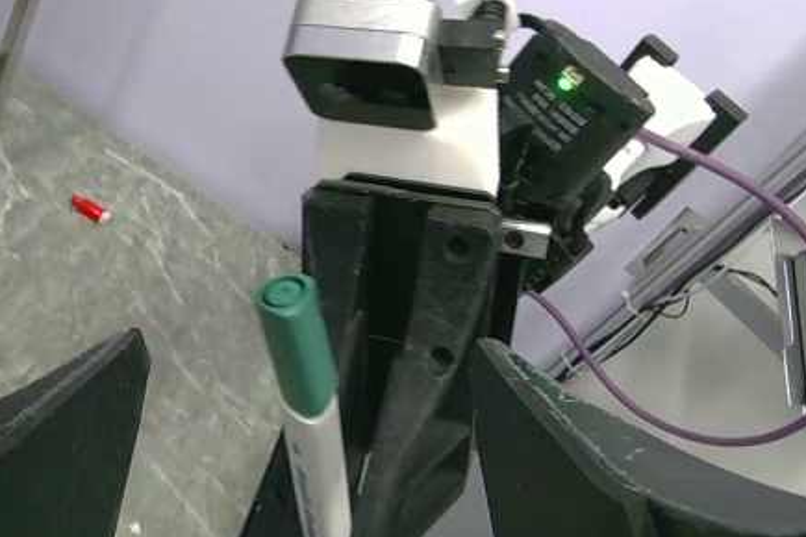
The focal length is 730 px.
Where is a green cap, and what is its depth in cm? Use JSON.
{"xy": [288, 299], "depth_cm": 13.8}
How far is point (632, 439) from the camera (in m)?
0.09
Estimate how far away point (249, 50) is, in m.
0.82
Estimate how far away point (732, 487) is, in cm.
7.4
